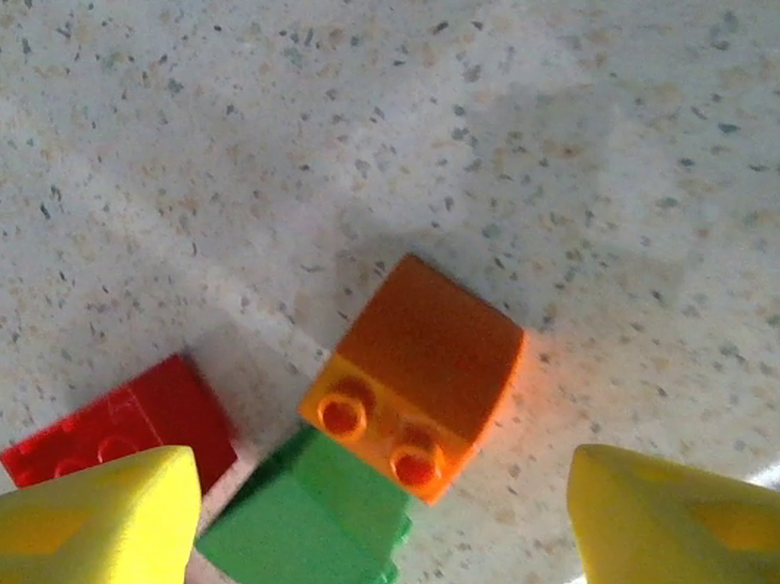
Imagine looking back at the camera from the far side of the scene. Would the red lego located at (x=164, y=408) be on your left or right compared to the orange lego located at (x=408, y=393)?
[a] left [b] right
[b] right
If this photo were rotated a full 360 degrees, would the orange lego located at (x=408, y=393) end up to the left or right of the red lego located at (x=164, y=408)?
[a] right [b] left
[a] right
